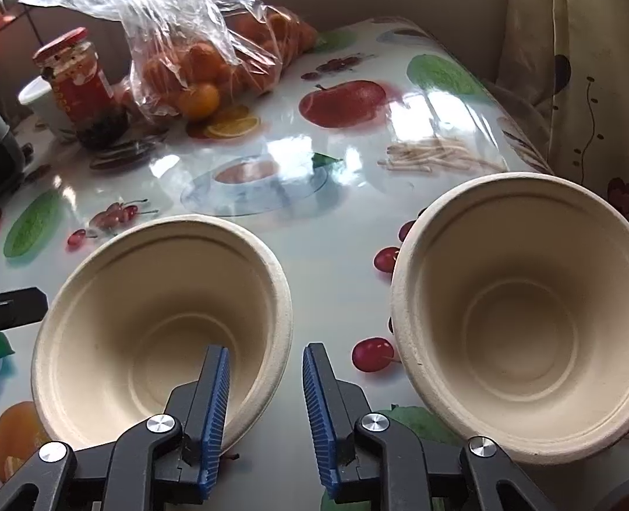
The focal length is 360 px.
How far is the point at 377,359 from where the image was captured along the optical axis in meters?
0.17

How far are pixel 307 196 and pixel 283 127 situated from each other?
93mm

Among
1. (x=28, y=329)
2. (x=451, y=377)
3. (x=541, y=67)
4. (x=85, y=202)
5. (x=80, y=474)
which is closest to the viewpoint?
(x=80, y=474)

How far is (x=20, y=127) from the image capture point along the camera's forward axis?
17.91 inches

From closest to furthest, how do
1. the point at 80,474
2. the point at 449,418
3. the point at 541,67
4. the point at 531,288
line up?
the point at 80,474, the point at 449,418, the point at 531,288, the point at 541,67

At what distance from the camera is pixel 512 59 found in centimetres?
46.4

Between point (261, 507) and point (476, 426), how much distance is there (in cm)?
10.0

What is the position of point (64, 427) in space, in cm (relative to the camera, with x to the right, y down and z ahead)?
(-10.5, 7.5, 11.3)

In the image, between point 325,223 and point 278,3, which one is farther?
point 278,3

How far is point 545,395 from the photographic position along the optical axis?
135 mm

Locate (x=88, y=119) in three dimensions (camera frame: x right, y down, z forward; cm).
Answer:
(-23.6, -14.9, 30.8)

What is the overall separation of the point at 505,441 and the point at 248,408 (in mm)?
89

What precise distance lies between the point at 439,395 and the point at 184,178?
0.25 metres

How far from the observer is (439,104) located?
0.922 ft

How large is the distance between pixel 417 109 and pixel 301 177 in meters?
0.12

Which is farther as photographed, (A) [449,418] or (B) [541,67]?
(B) [541,67]

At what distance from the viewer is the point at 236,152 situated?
0.28m

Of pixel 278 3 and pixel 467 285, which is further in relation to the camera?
pixel 278 3

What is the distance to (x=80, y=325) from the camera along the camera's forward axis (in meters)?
0.16

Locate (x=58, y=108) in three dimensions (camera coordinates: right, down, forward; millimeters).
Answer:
(-296, -181, 320)

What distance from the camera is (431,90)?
0.967 feet

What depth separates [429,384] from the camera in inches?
4.47

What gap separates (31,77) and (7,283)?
1.792 ft
